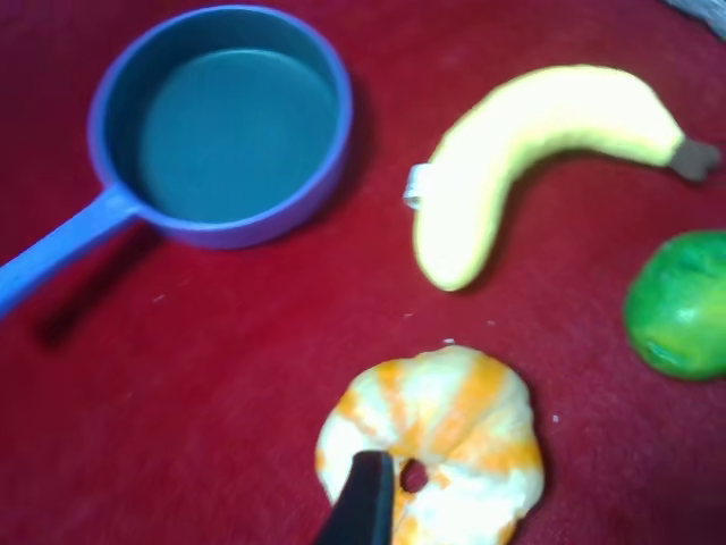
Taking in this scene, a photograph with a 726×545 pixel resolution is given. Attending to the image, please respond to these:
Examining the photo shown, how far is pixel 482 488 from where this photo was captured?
1.025 ft

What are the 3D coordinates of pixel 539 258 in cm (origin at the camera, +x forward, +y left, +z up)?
(38.1, -9.4, 1.0)

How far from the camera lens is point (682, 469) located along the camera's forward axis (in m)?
0.34

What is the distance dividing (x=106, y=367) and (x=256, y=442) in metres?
0.09

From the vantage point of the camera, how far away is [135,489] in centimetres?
35.5

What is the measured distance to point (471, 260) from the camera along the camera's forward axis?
35.1cm

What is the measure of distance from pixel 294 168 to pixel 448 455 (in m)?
0.19

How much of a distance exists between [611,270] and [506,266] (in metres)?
0.06

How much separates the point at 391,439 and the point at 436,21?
0.27 meters

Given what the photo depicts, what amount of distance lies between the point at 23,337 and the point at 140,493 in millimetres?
111

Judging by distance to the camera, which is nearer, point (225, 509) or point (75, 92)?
point (225, 509)

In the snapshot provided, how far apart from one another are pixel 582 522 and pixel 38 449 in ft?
0.92

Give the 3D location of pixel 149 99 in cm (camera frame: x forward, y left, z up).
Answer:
(42.1, 13.4, 10.8)

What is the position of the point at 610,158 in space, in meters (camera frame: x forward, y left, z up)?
(0.397, -0.138, 0.068)

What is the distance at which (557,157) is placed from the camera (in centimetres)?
40.0

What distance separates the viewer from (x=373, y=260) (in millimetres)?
387

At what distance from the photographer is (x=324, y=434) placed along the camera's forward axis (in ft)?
1.10

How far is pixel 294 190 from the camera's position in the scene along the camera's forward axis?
0.40 metres

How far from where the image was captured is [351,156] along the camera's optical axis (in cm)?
40.9
